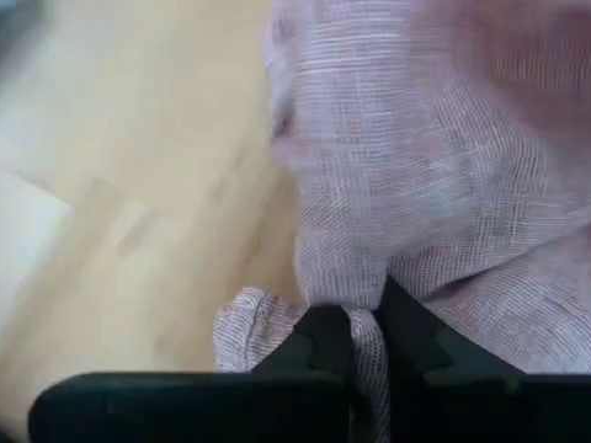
Q: Pixel <152, 94> is how far from the camera, in millimetres? Digits only.
A: 165
Q: Guess how far pixel <126, 228> is from the lens. I need it in millimetres. Digits only.
A: 167
Q: How far into the scene is pixel <368, 150>, counting from the camera, in millimetres? Digits only.
A: 108
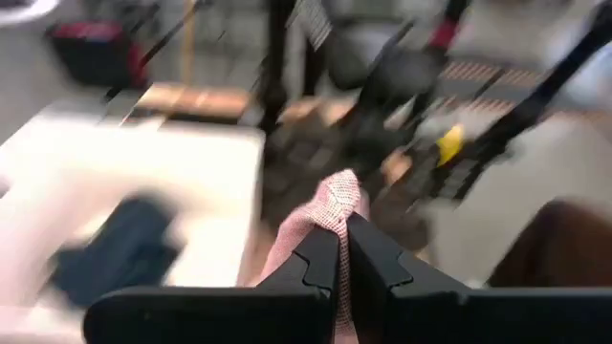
Q: Pixel <449, 17> is how far from the camera, in millimetres? Digits only.
A: 576
Q: Guess how far pixel <259, 223> is from the lens. I need it in millimetres. Digits only.
A: 637
Q: How far into the scene is pixel <474, 272>, counting from the camera, in millimetres? Digits only.
A: 1491
